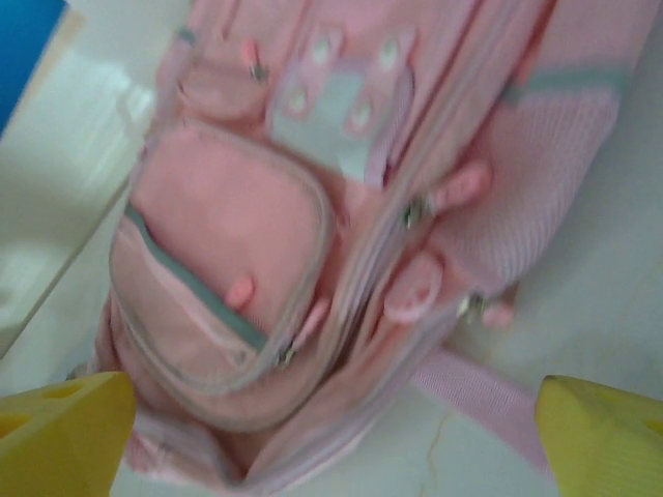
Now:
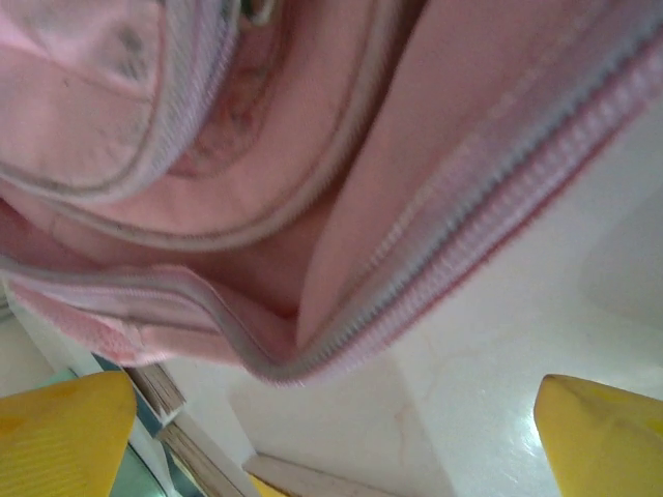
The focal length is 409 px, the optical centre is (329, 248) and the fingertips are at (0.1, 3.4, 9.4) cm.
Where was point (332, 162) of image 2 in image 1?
[287, 412]
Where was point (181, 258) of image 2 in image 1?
[206, 425]
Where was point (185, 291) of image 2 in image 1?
[202, 442]
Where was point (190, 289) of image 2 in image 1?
[205, 442]
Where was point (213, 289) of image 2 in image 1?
[218, 446]
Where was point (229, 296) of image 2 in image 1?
[222, 452]
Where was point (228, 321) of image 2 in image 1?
[215, 465]
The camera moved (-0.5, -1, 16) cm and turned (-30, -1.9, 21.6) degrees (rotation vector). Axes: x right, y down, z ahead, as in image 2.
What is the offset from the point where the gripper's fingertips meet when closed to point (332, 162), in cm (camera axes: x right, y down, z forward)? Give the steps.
In image 1: (287, 412)
Lens distortion: too large to triangulate
Depth by eye ≈ 8.4 cm
Right of the camera = (x − centre x) × depth ÷ focal length = (332 − 329) × 8.4 ÷ 409 = 0.1 cm
Down from the camera = (y − centre y) × depth ÷ focal length = (162 − 248) × 8.4 ÷ 409 = -1.8 cm
Offset = (right, down, depth) − fingertips = (0.1, -1.8, 8.4) − (0.1, 3.4, 9.4) = (0.0, -5.2, -1.0) cm
Would the fingertips close on that exact spot? no
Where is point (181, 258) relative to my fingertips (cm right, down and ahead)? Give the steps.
In image 1: (206, 425)
Lens distortion: small
With the camera's turn undone = (206, 425) rotated by (30, 1.9, -21.6) degrees = (260, 231)
Disparity in x = 260 − 181 = 79 px
Pixels from centre = 260 − 329 = -69 px
Depth = (focal length × move right − pixels from centre × move ahead) ÷ disparity = (409 × (-0.5) − (-69) × 16) ÷ 79 = (-204.5 − (-1104)) ÷ 79 = 899.5 ÷ 79 = 11.4 cm
Right of the camera = (x − centre x) × depth ÷ focal length = (181 − 329) × 11.4 ÷ 409 = -4.1 cm
Down from the camera = (y − centre y) × depth ÷ focal length = (258 − 248) × 11.4 ÷ 409 = 0.3 cm
Offset = (right, down, depth) − fingertips = (-4.1, 0.3, 11.4) − (0.1, 3.4, 9.4) = (-4.2, -3.1, 2.0) cm
Would the fingertips close on that exact spot? no
